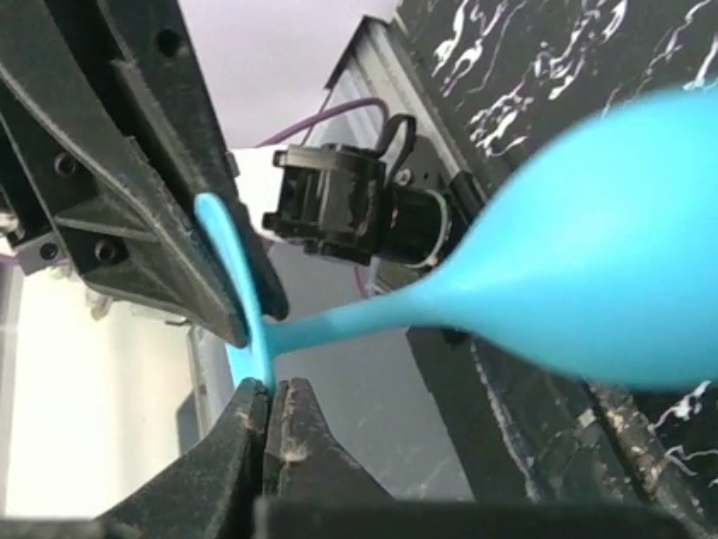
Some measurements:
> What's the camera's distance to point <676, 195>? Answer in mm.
168 mm.
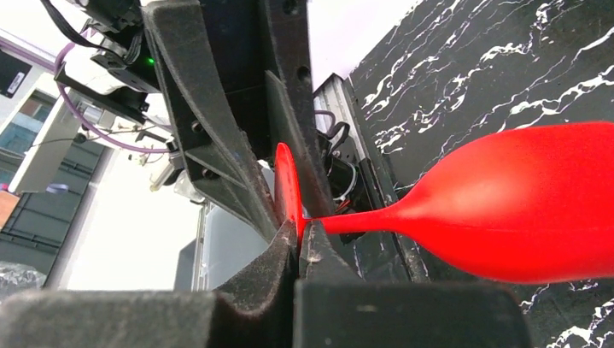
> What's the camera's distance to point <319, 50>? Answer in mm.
755 mm.
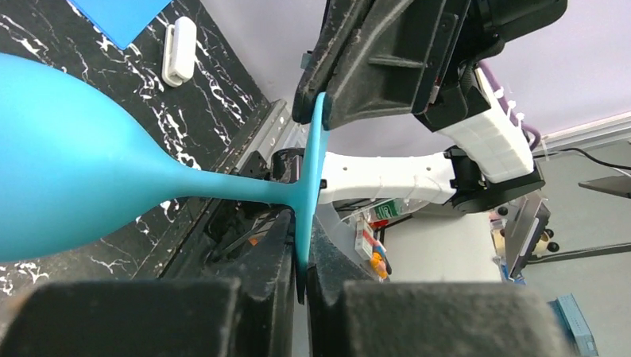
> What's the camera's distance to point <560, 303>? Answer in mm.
2194 mm.
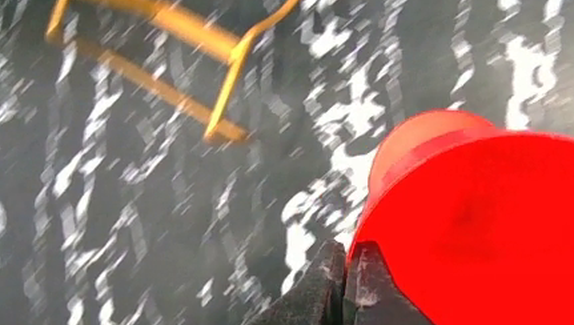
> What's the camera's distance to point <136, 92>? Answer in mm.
455 mm.
